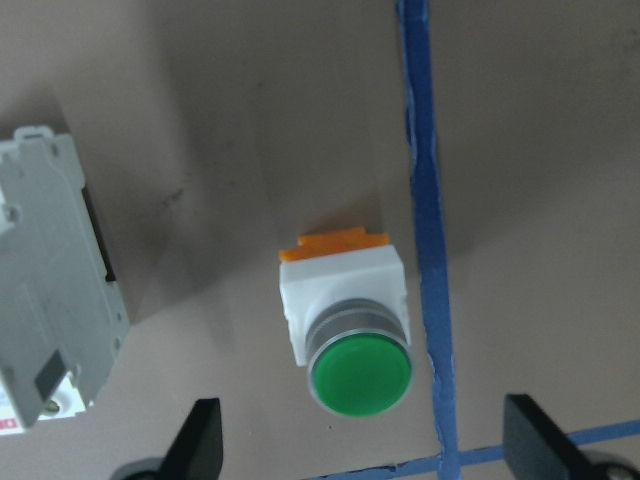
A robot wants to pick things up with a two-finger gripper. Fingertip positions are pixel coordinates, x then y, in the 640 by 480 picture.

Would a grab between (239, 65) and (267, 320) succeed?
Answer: No

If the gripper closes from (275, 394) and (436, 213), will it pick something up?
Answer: Yes

